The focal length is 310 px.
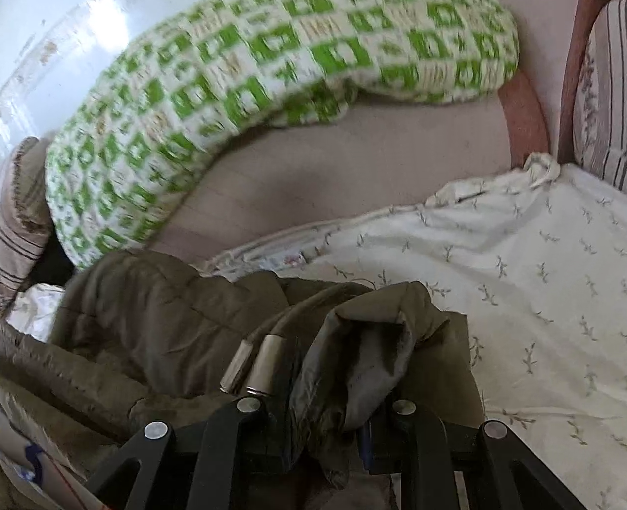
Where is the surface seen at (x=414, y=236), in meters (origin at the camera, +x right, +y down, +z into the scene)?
(0.115, -0.021, 0.333)

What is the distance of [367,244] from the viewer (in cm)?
34.9

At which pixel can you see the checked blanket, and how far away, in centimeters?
(253,74), 24.0 centimeters

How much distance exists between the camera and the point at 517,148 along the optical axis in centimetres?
33.9

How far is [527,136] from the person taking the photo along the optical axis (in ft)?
1.090

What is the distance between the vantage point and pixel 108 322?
0.197 metres

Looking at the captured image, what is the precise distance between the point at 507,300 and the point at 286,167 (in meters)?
0.283

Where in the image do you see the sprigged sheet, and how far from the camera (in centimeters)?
(574, 302), 19.8 centimeters

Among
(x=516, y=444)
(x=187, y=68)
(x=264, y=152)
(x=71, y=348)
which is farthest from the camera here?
(x=264, y=152)

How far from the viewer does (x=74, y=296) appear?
0.209m

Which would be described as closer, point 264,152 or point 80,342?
point 80,342

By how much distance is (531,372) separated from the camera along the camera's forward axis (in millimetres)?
175

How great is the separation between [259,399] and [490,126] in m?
0.413

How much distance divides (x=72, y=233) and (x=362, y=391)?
0.469 meters

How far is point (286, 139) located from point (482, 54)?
0.854 feet

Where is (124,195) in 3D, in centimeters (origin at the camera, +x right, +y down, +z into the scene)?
(-23.0, -7.5, 31.4)

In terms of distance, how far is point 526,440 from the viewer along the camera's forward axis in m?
0.140

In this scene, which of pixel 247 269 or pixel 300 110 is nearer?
pixel 300 110

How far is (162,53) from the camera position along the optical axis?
256mm
